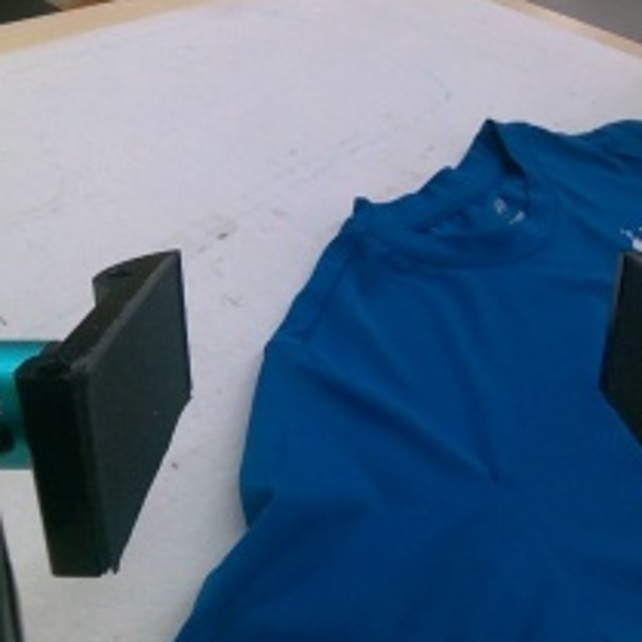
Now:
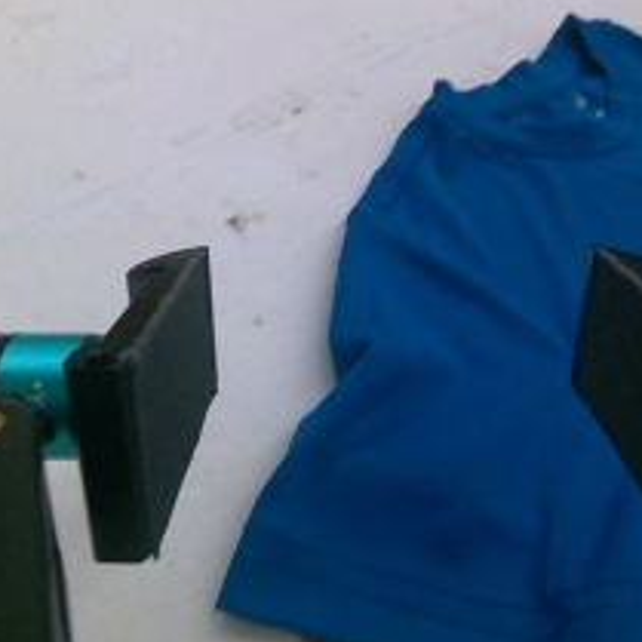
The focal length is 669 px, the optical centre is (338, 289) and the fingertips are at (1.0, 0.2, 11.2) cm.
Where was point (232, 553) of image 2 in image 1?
out of view
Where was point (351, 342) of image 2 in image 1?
[257, 490]
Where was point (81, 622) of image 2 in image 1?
out of view
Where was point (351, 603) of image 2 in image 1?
out of view
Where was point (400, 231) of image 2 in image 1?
[318, 360]
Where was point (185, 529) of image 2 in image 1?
out of view
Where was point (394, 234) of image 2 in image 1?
[311, 364]
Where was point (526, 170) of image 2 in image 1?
[446, 281]
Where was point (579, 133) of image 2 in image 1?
[497, 239]
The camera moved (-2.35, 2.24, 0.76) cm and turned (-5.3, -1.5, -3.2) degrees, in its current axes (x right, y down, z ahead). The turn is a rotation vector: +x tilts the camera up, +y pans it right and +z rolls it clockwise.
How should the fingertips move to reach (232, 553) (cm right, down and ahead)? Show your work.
In image 1: out of view, so can't triangulate
Estimated depth ≈ 15.6 cm
Right of the camera = (x - centre x) · depth / focal length = (232 - 338) · 15.6 / 669 = -2.5 cm
Down from the camera = (y - centre y) · depth / focal length = (553 - 289) · 15.6 / 669 = 6.2 cm
From the fingertips = (right, down, depth) - fingertips = (-2.5, 6.2, 15.6) - (1.0, 0.2, 11.2) = (-3.5, 6.0, 4.4) cm
If I closed now, would that point be between the fingertips? no
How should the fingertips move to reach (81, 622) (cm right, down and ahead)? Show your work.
In image 1: out of view, so can't triangulate
Estimated depth ≈ 14.1 cm
Right of the camera = (x - centre x) · depth / focal length = (81 - 338) · 14.1 / 669 = -5.4 cm
Down from the camera = (y - centre y) · depth / focal length = (622 - 289) · 14.1 / 669 = 7.0 cm
From the fingertips = (right, down, depth) - fingertips = (-5.4, 7.0, 14.1) - (1.0, 0.2, 11.2) = (-6.4, 6.8, 2.9) cm
If I closed now, would that point be between the fingertips? no
